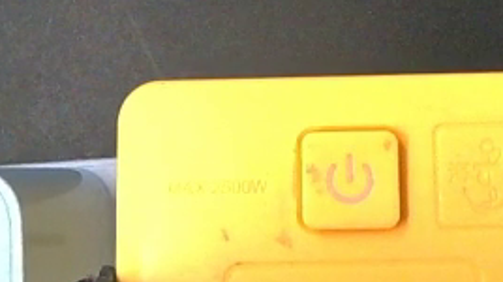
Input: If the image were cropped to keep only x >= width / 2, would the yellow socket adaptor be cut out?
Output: No
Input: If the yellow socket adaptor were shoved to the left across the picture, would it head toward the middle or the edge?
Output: The middle
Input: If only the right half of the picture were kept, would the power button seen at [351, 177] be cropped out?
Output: No
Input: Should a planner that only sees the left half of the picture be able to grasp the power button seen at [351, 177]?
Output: No
